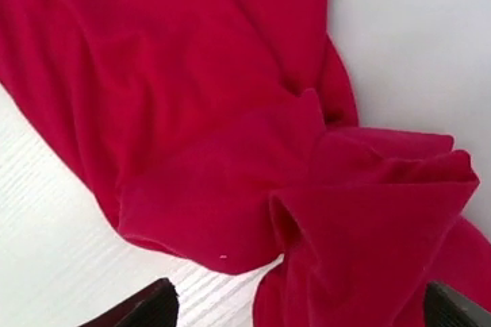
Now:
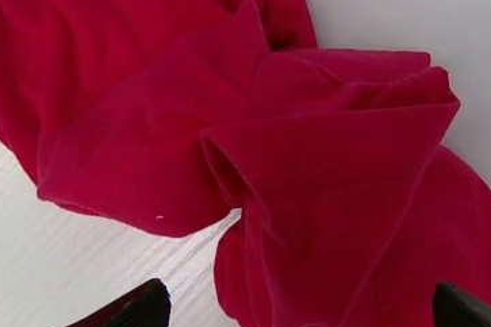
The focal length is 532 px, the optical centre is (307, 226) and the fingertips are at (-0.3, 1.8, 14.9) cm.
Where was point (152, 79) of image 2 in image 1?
[224, 142]
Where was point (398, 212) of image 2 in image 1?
[421, 268]
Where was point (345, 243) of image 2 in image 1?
[377, 290]
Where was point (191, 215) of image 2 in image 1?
[247, 258]
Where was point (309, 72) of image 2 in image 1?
[357, 149]
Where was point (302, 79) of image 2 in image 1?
[352, 154]
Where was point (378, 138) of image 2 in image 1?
[410, 206]
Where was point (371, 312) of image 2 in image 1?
out of view
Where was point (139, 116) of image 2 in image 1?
[214, 173]
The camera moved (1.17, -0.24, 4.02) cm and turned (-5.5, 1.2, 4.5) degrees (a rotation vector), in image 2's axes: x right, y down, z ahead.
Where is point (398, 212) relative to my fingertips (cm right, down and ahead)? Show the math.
Same point in image 1: (421, 268)
Lens distortion: small
Without the rotation = (421, 268) rotated by (5.5, -1.2, -4.5) degrees = (410, 208)
Shift in x = 410 − 398 = 12 px
Pixels from centre = 410 − 307 = 103 px
Depth = (focal length × move right − pixels from centre × move ahead) ÷ shift = (532 × 1.17 − 103 × 4.02) ÷ 12 = (622.44 − 414.06) ÷ 12 = 208.38 ÷ 12 = 17.4 cm
Right of the camera = (x − centre x) × depth ÷ focal length = (398 − 307) × 17.4 ÷ 532 = 3.0 cm
Down from the camera = (y − centre y) × depth ÷ focal length = (212 − 226) × 17.4 ÷ 532 = -0.5 cm
Offset = (right, down, depth) − fingertips = (3.0, -0.5, 17.4) − (-0.3, 1.8, 14.9) = (3.3, -2.3, 2.5) cm
Would the fingertips close on that exact spot? no
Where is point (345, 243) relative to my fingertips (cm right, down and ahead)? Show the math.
Same point in image 1: (377, 290)
Lens distortion: small
Without the rotation = (377, 290) rotated by (5.5, -1.2, -4.5) degrees = (368, 233)
Shift in x = 368 − 345 = 23 px
Pixels from centre = 368 − 307 = 61 px
Depth = (focal length × move right − pixels from centre × move ahead) ÷ shift = (532 × 1.17 − 61 × 4.02) ÷ 23 = (622.44 − 245.22) ÷ 23 = 377.22 ÷ 23 = 16.4 cm
Right of the camera = (x − centre x) × depth ÷ focal length = (345 − 307) × 16.4 ÷ 532 = 1.2 cm
Down from the camera = (y − centre y) × depth ÷ focal length = (243 − 226) × 16.4 ÷ 532 = 0.5 cm
Offset = (right, down, depth) − fingertips = (1.2, 0.5, 16.4) − (-0.3, 1.8, 14.9) = (1.5, -1.3, 1.5) cm
Would the fingertips close on that exact spot? no
